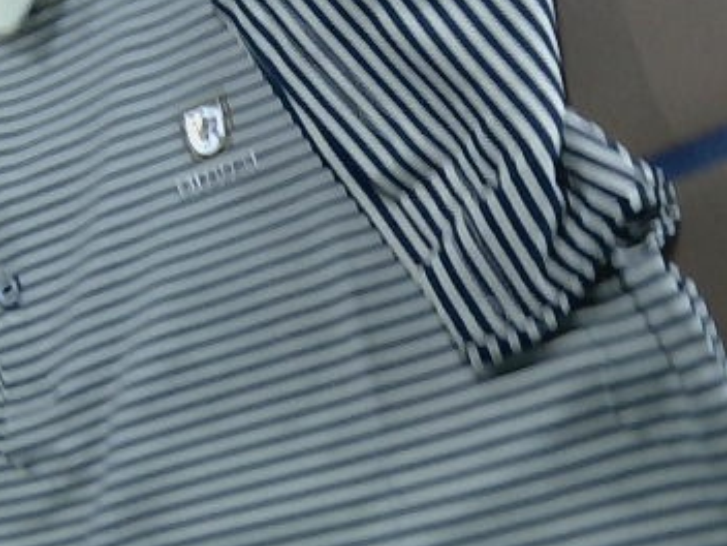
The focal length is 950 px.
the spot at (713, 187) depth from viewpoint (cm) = 25.9
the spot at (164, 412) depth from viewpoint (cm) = 32.9
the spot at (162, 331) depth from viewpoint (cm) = 33.3
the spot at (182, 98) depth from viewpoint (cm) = 34.0
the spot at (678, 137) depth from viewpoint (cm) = 26.5
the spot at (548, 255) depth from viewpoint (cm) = 26.8
